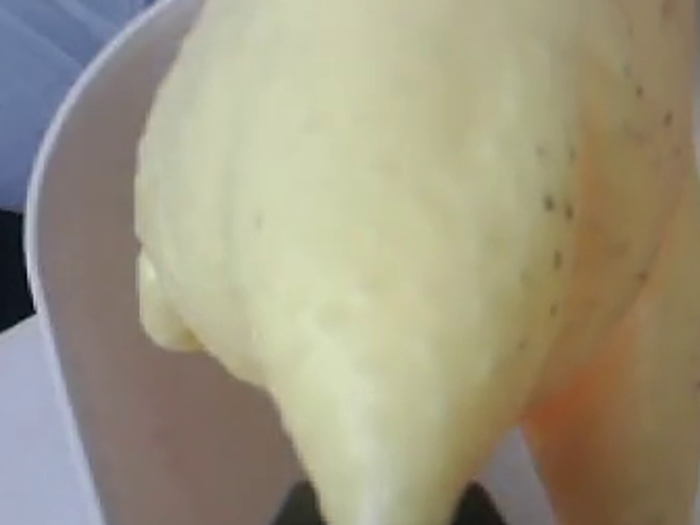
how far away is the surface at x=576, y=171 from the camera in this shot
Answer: 10.3 centimeters.
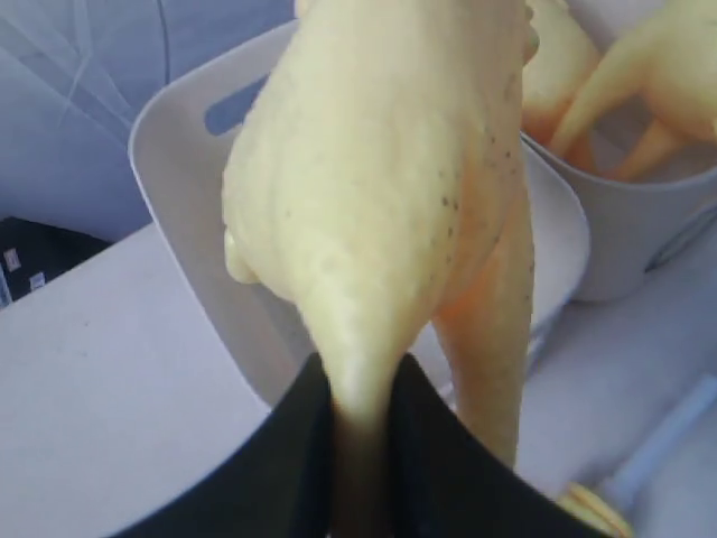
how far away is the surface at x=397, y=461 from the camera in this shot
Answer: 9.2 centimeters.
